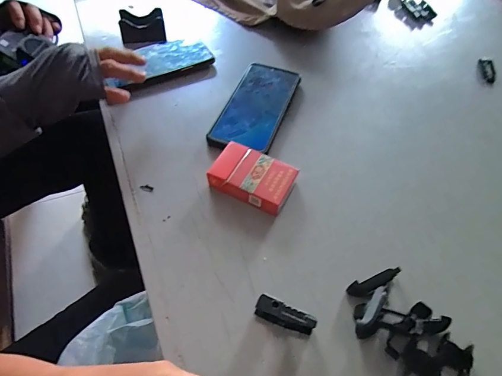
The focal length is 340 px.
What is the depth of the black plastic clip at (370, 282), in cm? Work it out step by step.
Edges: (345, 290), (401, 270)
Actual size parallel to the image plane ≈ 5.5 cm
Size in pixels = √((401 − 345)² + (290 − 270)²) = 59 px
Distance from the camera = focal length × actual size ÷ size in pixels = 340 × 5.5 ÷ 59 = 31.7 cm
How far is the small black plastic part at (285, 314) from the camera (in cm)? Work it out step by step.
Edges: (256, 302), (315, 327)
Actual size parallel to the image plane ≈ 5.6 cm
Size in pixels = √((315 − 256)² + (327 − 302)²) = 64 px
Distance from the camera = focal length × actual size ÷ size in pixels = 340 × 5.6 ÷ 64 = 29.7 cm
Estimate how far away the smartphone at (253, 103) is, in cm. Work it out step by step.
Edges: (261, 63), (222, 148)
Actual size parallel to the image plane ≈ 12.5 cm
Size in pixels = √((261 − 222)² + (148 − 63)²) = 94 px
Distance from the camera = focal length × actual size ÷ size in pixels = 340 × 12.5 ÷ 94 = 45.2 cm
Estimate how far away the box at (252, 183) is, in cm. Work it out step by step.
Edges: (214, 161), (289, 194)
Actual size parallel to the image plane ≈ 9.2 cm
Size in pixels = √((289 − 214)² + (194 − 161)²) = 82 px
Distance from the camera = focal length × actual size ÷ size in pixels = 340 × 9.2 ÷ 82 = 38.1 cm
